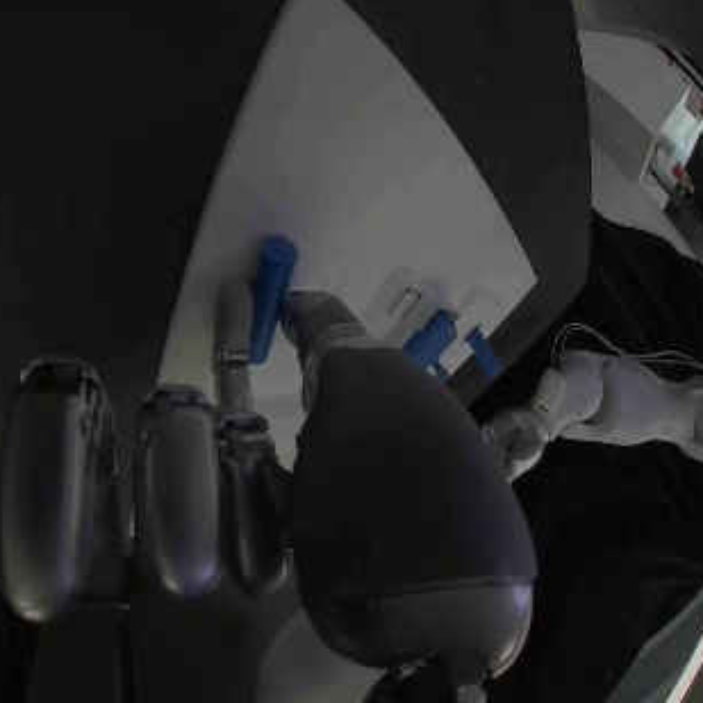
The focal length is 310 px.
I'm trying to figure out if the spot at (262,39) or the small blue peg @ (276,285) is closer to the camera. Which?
In the depth comparison of the spot at (262,39) and the small blue peg @ (276,285), the closer one is the spot at (262,39).
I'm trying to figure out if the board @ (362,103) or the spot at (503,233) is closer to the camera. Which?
In the depth comparison of the board @ (362,103) and the spot at (503,233), the closer one is the board @ (362,103).
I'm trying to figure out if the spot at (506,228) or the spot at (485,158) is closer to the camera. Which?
In the depth comparison of the spot at (506,228) and the spot at (485,158), the closer one is the spot at (485,158).
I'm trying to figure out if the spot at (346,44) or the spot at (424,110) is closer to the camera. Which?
In the depth comparison of the spot at (346,44) and the spot at (424,110), the closer one is the spot at (346,44).
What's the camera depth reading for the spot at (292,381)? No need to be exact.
The spot at (292,381) appears at a camera distance of 8 in.
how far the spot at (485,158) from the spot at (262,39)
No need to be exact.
Between the spot at (485,158) and the spot at (262,39), the distance is 5 in.
